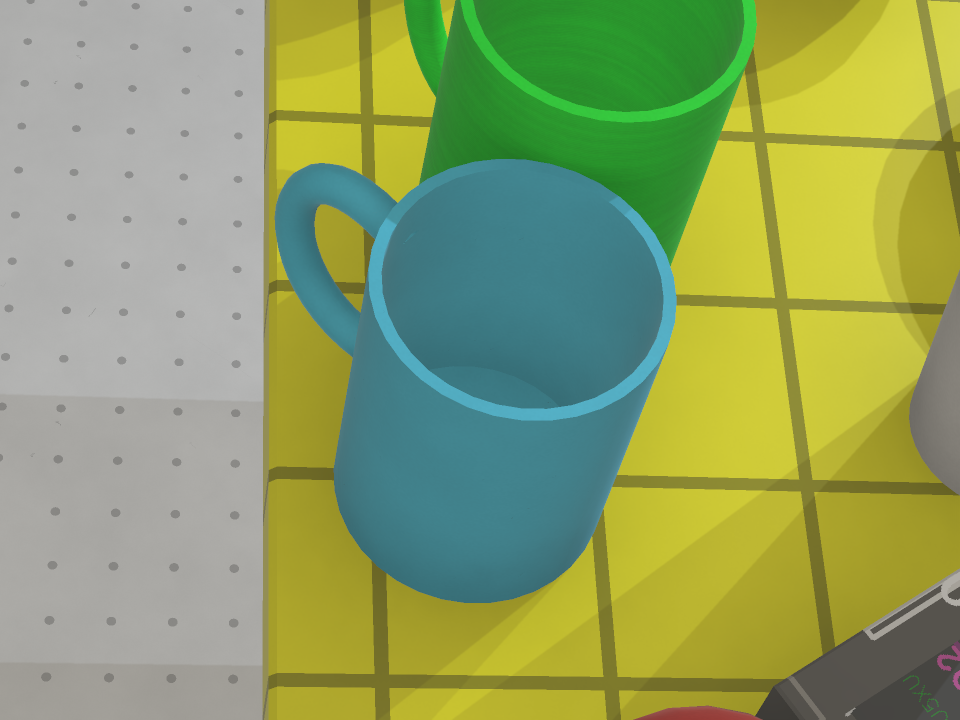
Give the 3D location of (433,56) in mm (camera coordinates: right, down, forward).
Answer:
(-13, -82, 623)

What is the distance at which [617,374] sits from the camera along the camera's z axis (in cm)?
56.5

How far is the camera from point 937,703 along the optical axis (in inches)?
21.19

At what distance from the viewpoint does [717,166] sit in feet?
2.16

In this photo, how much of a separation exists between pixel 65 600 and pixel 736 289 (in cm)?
83.0

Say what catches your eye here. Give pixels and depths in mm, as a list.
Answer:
- mug (497, 328): 592 mm

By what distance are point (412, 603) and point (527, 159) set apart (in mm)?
117

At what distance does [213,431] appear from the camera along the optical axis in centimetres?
146.0

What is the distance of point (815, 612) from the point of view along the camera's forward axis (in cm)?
58.9

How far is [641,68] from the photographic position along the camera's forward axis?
60.1 centimetres

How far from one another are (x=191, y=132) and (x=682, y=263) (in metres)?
0.98

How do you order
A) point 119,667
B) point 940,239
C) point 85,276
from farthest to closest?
point 85,276 > point 119,667 > point 940,239

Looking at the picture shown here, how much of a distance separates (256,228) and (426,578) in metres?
0.99

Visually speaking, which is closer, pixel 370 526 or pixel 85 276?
pixel 370 526

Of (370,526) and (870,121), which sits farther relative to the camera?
(870,121)

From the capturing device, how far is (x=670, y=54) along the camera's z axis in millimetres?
589

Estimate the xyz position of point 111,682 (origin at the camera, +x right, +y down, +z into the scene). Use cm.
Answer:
(-21.9, 19.1, 136.3)

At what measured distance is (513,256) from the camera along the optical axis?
0.56 meters
